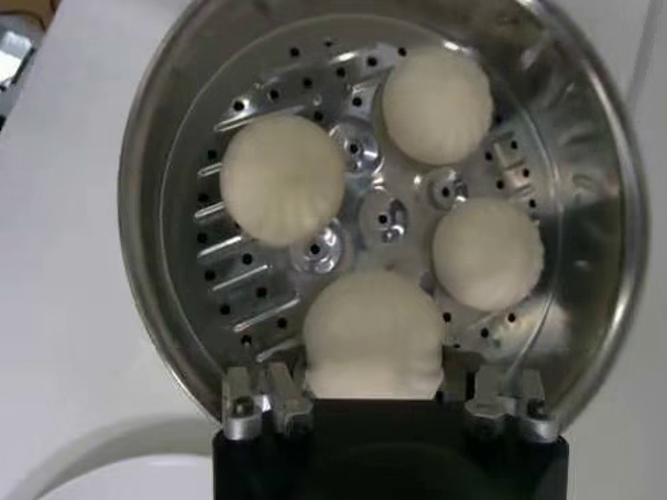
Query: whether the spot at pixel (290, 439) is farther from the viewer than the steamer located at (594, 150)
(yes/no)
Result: No.
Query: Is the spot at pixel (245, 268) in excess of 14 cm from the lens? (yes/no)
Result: Yes.
